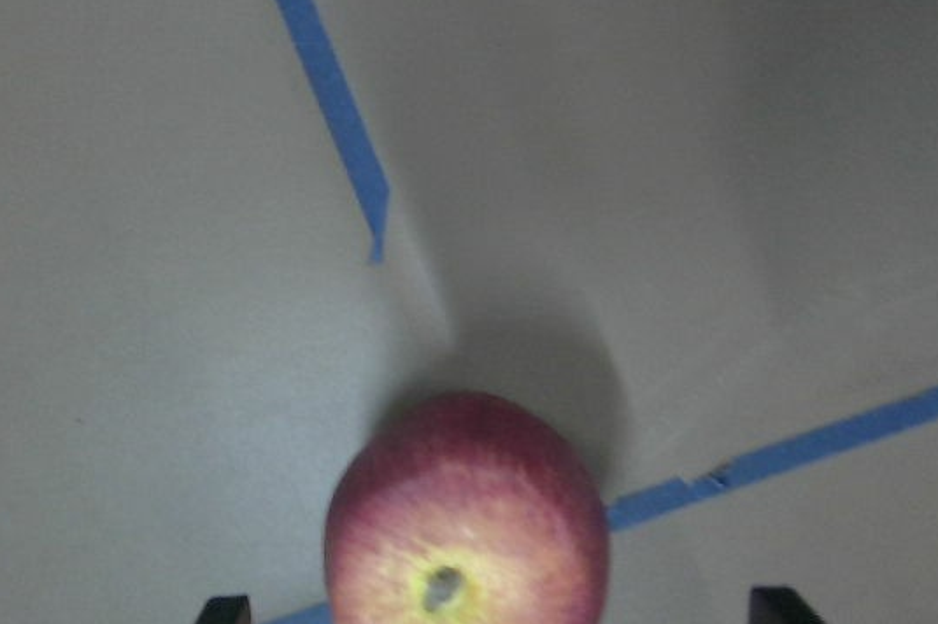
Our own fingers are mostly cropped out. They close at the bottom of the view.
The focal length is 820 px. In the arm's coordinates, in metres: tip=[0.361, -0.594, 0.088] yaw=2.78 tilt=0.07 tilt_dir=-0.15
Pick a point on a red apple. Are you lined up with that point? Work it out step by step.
Red apple: at (469, 553)
Spot straight below the gripper: (494, 551)
Offset right in the image: about -0.006 m
Offset up in the image: about -0.001 m
Image right, in the arm's axes = (cos(yaw), sin(yaw)) = (cos(2.78), sin(2.78)) = (-0.935, 0.354)
Image up, in the arm's axes = (-sin(yaw), cos(yaw)) = (-0.354, -0.935)
Move = offset right * image right + offset up * image up = -0.006 * (-0.935, 0.354) + (-0.001) * (-0.354, -0.935) = (0.006, -0.001) m
Target = tip + move = (0.361, -0.594) + (0.006, -0.001) = (0.367, -0.595) m
Length of the move = sqrt(0.006^2 + (-0.001)^2) = 0.006 m
Lined up (within 0.02 m)? 0.006 < 0.02, so yes
